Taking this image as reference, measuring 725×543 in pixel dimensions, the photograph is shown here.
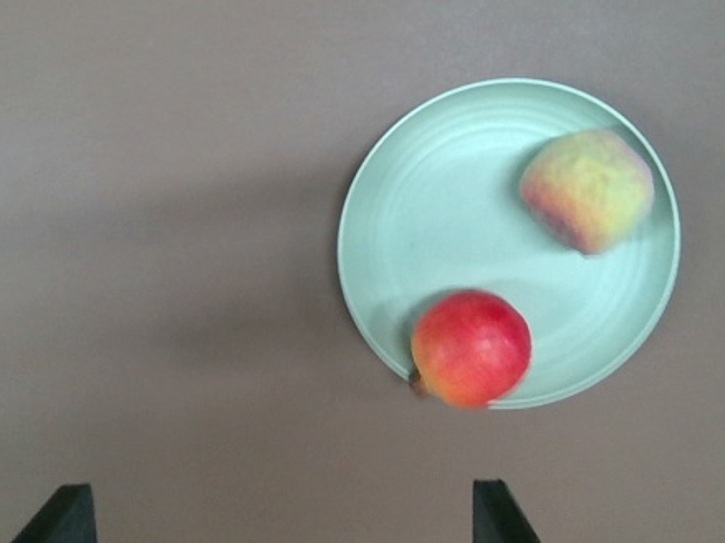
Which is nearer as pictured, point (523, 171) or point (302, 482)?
point (523, 171)

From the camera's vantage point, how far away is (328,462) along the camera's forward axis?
49.6 cm

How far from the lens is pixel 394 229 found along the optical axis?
449 millimetres

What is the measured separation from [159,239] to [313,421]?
0.179m

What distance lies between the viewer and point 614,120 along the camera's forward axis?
42.6cm

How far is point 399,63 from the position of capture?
42.9 cm

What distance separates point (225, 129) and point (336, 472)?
272 millimetres

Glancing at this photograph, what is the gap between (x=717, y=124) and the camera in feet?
1.399

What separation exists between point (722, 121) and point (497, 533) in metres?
0.393

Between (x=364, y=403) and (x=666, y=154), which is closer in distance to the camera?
(x=666, y=154)

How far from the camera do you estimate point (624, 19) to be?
0.416 metres

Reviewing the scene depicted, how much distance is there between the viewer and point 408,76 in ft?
1.413

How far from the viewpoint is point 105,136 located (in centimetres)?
44.9

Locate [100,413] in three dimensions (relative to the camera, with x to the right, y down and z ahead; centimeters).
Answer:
(-20.8, 11.2, 49.7)

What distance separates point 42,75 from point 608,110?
0.390m

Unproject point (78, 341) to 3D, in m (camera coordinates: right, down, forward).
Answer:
(-0.220, 0.055, 0.485)

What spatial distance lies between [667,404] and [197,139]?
1.268 feet

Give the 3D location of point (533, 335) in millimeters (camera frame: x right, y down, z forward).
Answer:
(121, 45, 462)

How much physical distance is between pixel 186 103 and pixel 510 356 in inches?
11.01

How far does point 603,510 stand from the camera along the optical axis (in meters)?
0.494

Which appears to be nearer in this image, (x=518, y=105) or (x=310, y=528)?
(x=518, y=105)
